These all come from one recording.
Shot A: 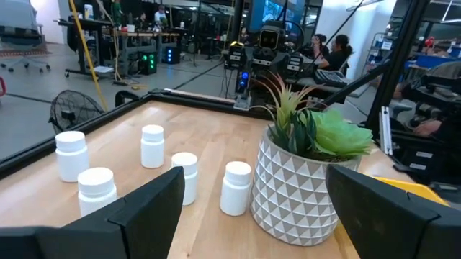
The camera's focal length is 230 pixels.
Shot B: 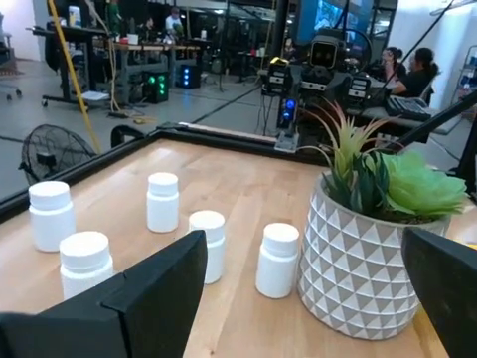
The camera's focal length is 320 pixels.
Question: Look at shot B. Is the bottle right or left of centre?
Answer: left

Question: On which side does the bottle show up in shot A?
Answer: left

